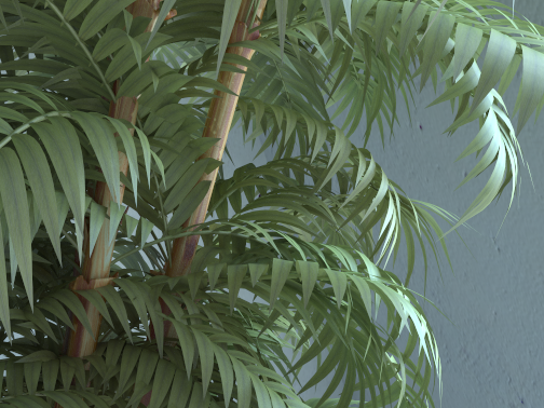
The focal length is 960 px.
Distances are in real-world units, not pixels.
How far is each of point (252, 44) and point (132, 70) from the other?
13 centimetres

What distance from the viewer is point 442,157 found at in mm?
1906

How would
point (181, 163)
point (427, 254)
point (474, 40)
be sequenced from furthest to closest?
point (427, 254) > point (181, 163) > point (474, 40)

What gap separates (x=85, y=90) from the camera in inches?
33.2

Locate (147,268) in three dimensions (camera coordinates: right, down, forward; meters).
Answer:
(-0.16, 0.08, 1.20)

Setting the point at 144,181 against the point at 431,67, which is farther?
the point at 144,181

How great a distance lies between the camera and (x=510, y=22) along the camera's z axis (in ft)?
3.39

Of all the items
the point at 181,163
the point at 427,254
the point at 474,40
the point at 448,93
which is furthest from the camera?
the point at 427,254

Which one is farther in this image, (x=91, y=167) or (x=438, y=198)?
(x=438, y=198)

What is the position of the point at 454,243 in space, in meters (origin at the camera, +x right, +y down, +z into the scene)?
(0.38, 0.08, 2.00)

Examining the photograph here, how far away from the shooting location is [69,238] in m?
0.84

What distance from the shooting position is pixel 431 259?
2.09 metres

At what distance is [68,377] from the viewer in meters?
0.81

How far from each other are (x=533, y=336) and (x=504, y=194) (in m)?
0.33

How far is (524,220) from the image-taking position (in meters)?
1.82

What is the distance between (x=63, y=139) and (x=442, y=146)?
132 centimetres

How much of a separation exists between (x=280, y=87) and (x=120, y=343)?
0.44 meters

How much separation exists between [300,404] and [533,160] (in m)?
1.06

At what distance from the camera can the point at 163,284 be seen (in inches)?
33.6

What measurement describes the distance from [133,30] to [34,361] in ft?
0.96

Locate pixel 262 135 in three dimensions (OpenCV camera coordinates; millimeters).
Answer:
(-23, -167, 2338)

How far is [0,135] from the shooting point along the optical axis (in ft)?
3.16

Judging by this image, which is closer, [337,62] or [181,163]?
[181,163]
